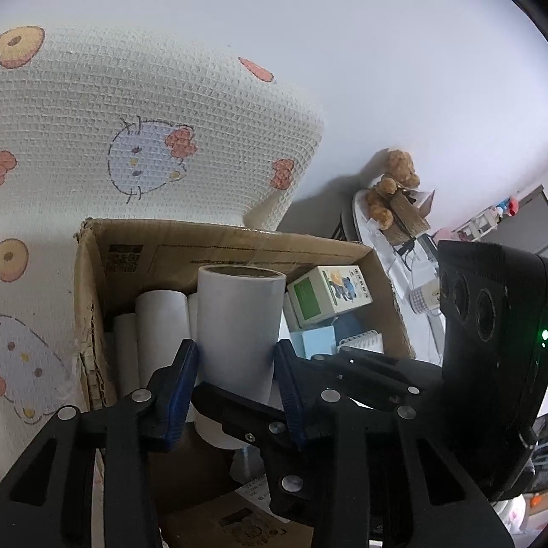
[request] At what distance from the camera does the cardboard box at pixel <328, 291> appear? Round it.
[reply] 23 cm
[request] Can I get the width of the cardboard box at pixel <328, 291>? Round it.
[reply] 5 cm
